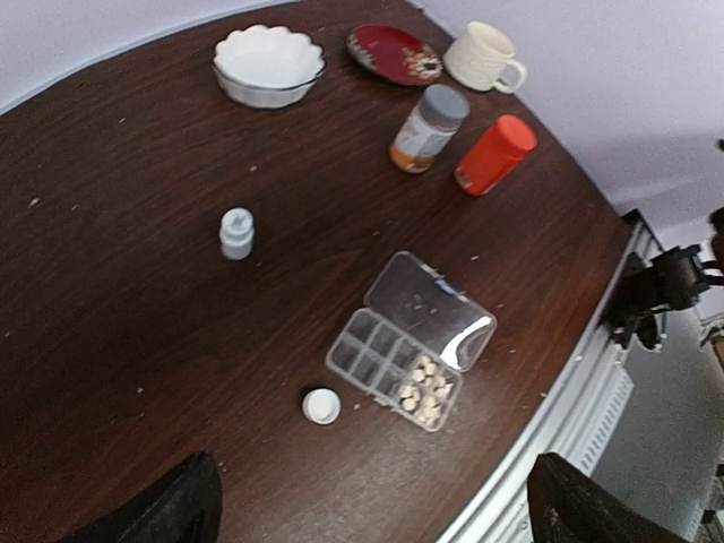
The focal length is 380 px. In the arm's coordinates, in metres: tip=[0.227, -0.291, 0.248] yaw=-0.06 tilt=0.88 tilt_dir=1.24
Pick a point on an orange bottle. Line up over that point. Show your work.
Orange bottle: pixel (509, 140)
Going straight down, the gripper lands at: (289, 450)
Offset right in the image ≈ 0.196 m
Offset up in the image ≈ 0.310 m
Image right, in the arm's axes = (cos(yaw), sin(yaw)) = (cos(-0.06), sin(-0.06)) = (0.998, -0.060)
Image up, in the arm's axes = (-sin(yaw), cos(yaw)) = (0.060, 0.998)
Move = offset right · image right + offset up · image up = 0.196 · (0.998, -0.060) + 0.310 · (0.060, 0.998) = (0.214, 0.298) m
New position = tip + move = (0.227, -0.291) + (0.214, 0.298) = (0.441, 0.007) m
Length of the move = √(0.214² + 0.298²) = 0.367 m
Lined up before the move (within 0.02 m)? 0.367 ≥ 0.02, so no
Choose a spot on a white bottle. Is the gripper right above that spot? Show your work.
White bottle: pixel (238, 221)
Going straight down, the gripper lands at: (289, 450)
Offset right in the image ≈ -0.064 m
Offset up in the image ≈ 0.182 m
Image right, in the arm's axes = (cos(yaw), sin(yaw)) = (cos(-0.06), sin(-0.06)) = (0.998, -0.060)
Image up, in the arm's axes = (-sin(yaw), cos(yaw)) = (0.060, 0.998)
Move = offset right · image right + offset up · image up = -0.064 · (0.998, -0.060) + 0.182 · (0.060, 0.998) = (-0.053, 0.185) m
New position = tip + move = (0.227, -0.291) + (-0.053, 0.185) = (0.174, -0.106) m
Length of the move = √((-0.053)² + 0.185²) = 0.192 m
Lined up (within 0.02 m)? 0.192 ≥ 0.02, so no
